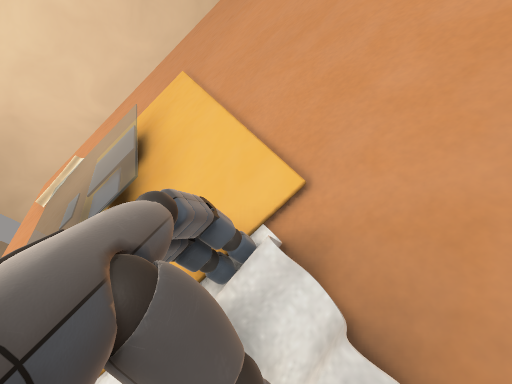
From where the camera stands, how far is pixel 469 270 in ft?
0.352

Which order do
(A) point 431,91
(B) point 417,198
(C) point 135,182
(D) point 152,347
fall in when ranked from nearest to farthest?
(D) point 152,347 → (B) point 417,198 → (A) point 431,91 → (C) point 135,182

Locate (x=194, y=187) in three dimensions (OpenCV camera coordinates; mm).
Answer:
(-60, -4, 279)

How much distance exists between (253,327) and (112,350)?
92 millimetres

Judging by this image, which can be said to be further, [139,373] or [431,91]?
[431,91]

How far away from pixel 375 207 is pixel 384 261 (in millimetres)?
30

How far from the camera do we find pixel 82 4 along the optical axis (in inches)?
77.12

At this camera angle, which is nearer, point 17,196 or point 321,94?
point 321,94

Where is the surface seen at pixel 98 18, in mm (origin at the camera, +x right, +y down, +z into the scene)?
(-1115, -1228, 2023)

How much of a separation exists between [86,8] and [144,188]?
7.513 ft

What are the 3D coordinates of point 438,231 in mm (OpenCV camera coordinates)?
(78, 17, 122)

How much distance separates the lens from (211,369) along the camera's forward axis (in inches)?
2.68

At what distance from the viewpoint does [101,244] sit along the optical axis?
6.8cm

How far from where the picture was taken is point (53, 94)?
213.9cm

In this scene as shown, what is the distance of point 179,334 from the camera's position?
6.5 centimetres

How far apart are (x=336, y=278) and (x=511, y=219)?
0.237 ft

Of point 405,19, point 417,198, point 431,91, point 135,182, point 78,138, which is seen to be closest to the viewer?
point 417,198

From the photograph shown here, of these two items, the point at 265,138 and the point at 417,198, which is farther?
the point at 265,138

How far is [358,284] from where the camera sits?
130mm

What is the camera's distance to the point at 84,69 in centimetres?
213.3

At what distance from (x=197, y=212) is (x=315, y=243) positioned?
0.068 metres

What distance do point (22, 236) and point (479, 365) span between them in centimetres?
96.0

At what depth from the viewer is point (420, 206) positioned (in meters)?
0.133
